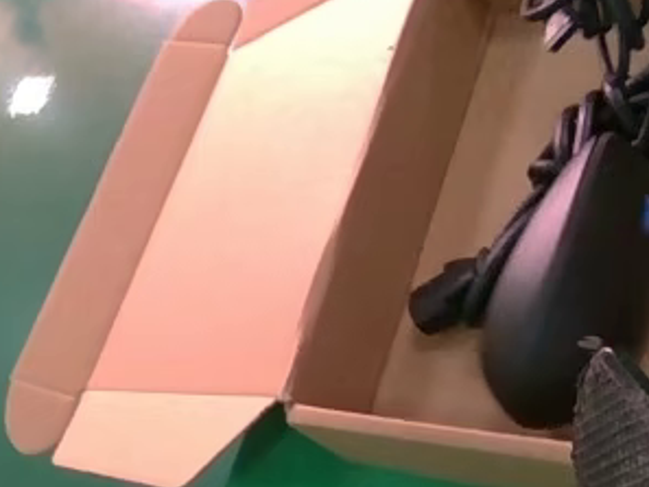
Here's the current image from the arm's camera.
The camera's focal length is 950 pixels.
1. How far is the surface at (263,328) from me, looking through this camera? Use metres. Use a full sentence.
The camera is separated from the surface at (263,328) by 0.403 m.
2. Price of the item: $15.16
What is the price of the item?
$15.16
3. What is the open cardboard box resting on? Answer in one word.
Table
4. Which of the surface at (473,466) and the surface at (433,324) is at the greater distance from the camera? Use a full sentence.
From the camera's viewpoint, the farther of the surface at (473,466) and the surface at (433,324) is the surface at (433,324).
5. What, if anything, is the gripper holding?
The gripper doesn't appear to be holding anything.
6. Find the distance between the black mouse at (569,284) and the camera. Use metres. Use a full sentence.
The range from the camera to the black mouse at (569,284) is 0.323 m.
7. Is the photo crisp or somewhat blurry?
Somewhat blurry
